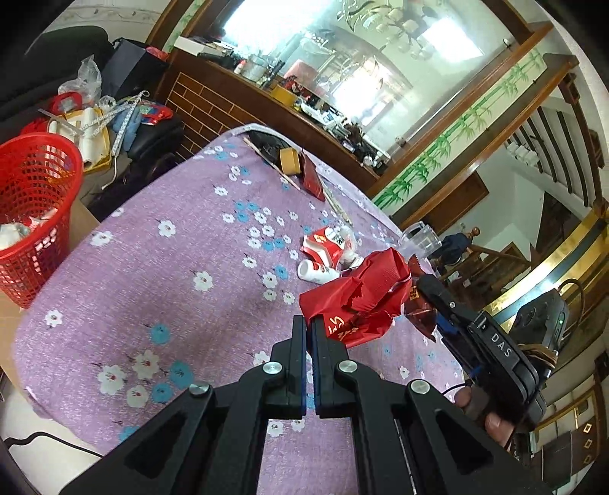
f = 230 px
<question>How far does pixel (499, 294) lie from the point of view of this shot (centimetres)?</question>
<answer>259.6 cm.</answer>
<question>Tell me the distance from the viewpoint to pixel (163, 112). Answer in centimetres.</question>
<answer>70.7 cm.</answer>
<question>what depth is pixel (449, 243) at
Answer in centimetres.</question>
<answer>264.3 cm.</answer>
